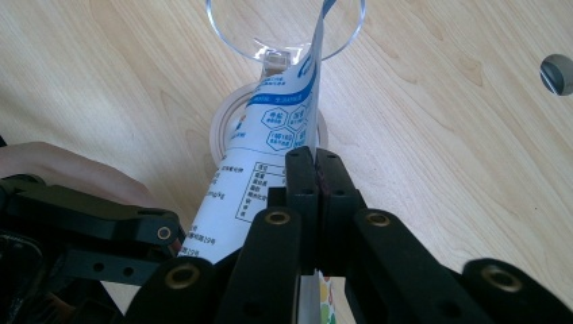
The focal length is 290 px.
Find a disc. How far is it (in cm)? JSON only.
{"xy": [557, 74], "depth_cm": 33.1}
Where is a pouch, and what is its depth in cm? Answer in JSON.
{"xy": [270, 135], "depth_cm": 14.5}
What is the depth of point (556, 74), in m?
0.331
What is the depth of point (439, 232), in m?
0.294
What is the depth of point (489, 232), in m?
0.300
